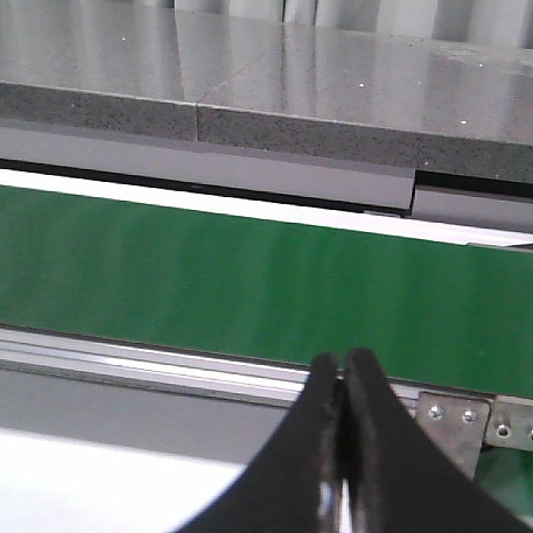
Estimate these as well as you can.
Would you say the metal bracket at pixel (455, 421) is left or right of the gripper? Reply in plain English.
The side of the gripper that the metal bracket at pixel (455, 421) is on is the right.
What is the depth value of the metal bracket at pixel (455, 421)? Reply in plain English.
Relative to the camera, the metal bracket at pixel (455, 421) sits at a depth of 27.6 centimeters.
What vertical jog, in the gripper's frame, puts the fingertips in line with the metal bracket at pixel (455, 421)? Reply in plain English.
To line the gripper up with the metal bracket at pixel (455, 421) in its own frame, it must move 10.8 centimeters down.
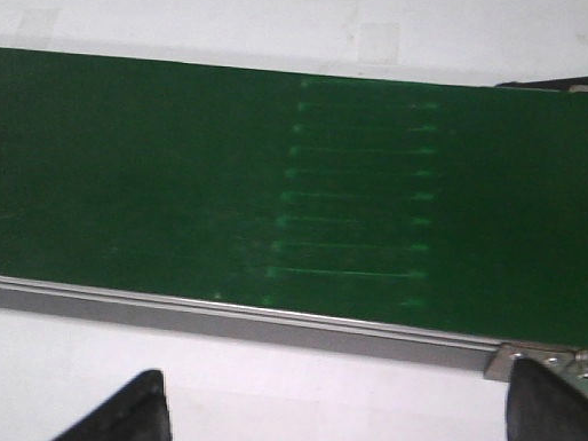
Would you say the green conveyor belt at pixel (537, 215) is left or right of the gripper? Reply in plain English.
The side of the gripper that the green conveyor belt is on is the right.
What is the depth value of the green conveyor belt? Reply in plain English.
Relative to the camera, the green conveyor belt sits at a depth of 29.4 centimeters.
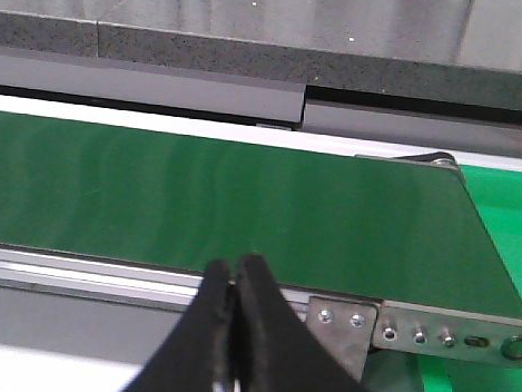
Would you say the metal bracket at pixel (342, 325) is left or right of the gripper? Reply in plain English.
The side of the gripper that the metal bracket at pixel (342, 325) is on is the right.
What is the depth value of the metal bracket at pixel (342, 325)? Reply in plain English.
Relative to the camera, the metal bracket at pixel (342, 325) sits at a depth of 27.7 centimeters.
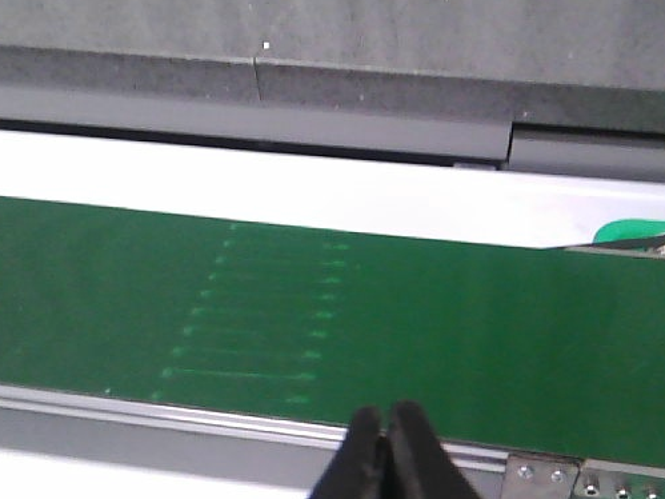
Would you say the metal bracket is left or right of the gripper? Reply in plain English.
The side of the gripper that the metal bracket is on is the right.
What is the depth value of the metal bracket? Reply in plain English.
Relative to the camera, the metal bracket sits at a depth of 32.7 centimeters.
